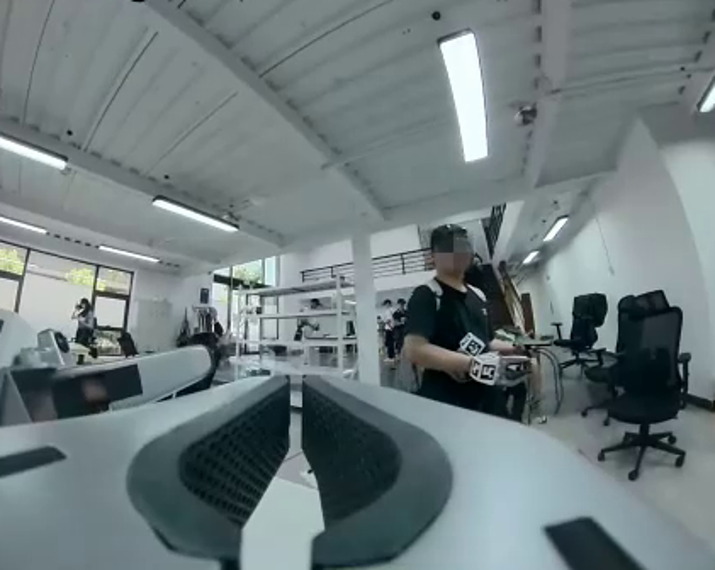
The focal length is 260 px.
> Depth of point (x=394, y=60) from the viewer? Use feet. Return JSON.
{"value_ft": 4.8}
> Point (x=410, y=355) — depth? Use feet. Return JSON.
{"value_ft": 3.6}
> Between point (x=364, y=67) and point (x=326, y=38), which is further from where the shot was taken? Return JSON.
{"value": "point (x=364, y=67)"}
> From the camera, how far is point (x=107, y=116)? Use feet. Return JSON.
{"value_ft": 4.0}
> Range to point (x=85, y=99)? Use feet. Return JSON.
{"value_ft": 3.2}
